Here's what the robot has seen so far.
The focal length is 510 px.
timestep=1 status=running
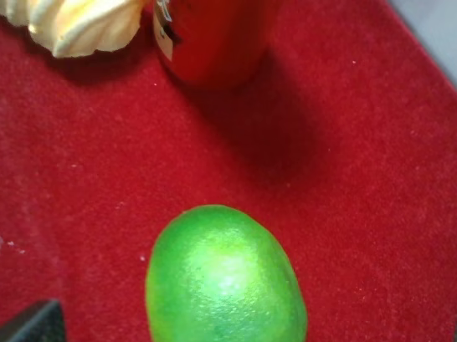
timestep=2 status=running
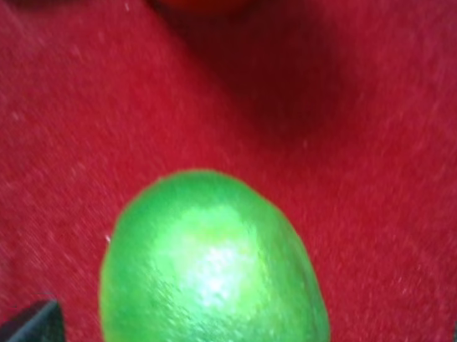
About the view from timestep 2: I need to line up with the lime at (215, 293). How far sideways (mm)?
left: 10 mm

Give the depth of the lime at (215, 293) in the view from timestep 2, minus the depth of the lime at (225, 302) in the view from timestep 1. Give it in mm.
-59 mm

